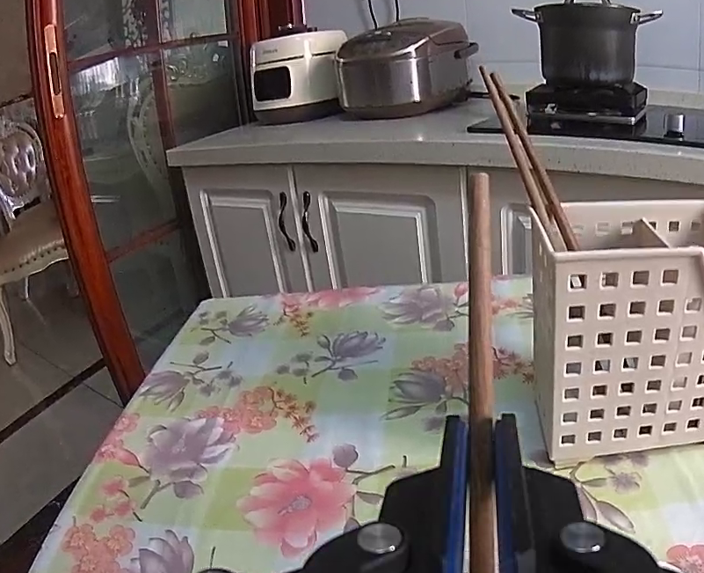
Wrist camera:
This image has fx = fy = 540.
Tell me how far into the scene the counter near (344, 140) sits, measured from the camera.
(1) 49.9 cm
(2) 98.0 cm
2
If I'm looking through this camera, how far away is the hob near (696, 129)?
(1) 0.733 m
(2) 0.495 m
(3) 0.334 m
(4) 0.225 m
1
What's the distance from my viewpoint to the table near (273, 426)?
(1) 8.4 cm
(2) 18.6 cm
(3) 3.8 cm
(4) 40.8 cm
4
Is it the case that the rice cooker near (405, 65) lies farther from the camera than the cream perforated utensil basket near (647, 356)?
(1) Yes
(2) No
1
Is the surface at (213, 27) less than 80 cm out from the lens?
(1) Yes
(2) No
2
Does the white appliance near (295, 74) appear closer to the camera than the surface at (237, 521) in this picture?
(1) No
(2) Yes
1
